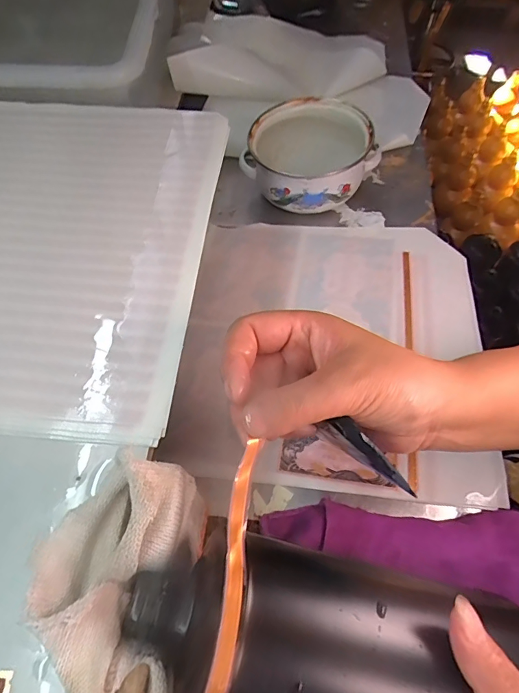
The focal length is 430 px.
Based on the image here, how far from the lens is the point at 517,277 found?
2.848 feet

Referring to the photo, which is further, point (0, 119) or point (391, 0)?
point (391, 0)

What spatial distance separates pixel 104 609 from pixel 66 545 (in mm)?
32

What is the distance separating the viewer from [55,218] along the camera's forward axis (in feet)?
1.055

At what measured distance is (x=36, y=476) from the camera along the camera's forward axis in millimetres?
227

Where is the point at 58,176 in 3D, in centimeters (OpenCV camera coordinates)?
(-16.1, -13.5, 34.0)

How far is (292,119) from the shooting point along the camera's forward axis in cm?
50.7

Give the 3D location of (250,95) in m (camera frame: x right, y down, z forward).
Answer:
(-0.013, -0.343, 0.593)

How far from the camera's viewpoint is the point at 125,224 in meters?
0.320

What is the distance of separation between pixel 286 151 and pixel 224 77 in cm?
14.7

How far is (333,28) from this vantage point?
2.383ft

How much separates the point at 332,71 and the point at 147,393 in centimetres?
60.8

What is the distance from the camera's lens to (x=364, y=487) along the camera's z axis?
0.342 m

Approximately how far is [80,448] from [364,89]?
652mm

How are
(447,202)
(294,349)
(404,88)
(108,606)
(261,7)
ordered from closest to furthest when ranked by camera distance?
(108,606) → (294,349) → (404,88) → (261,7) → (447,202)

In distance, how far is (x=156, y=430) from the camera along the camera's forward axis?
0.239m

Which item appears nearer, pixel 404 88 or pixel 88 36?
pixel 88 36

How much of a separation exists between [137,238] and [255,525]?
0.226 meters

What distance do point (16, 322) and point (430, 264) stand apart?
15.39 inches

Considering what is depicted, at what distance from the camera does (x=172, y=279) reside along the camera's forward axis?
0.291 meters

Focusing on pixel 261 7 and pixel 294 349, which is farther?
pixel 261 7

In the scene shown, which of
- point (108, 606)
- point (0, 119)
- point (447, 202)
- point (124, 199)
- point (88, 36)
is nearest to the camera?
point (108, 606)

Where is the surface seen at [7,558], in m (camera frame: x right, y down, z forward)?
(-0.126, 0.106, 0.208)
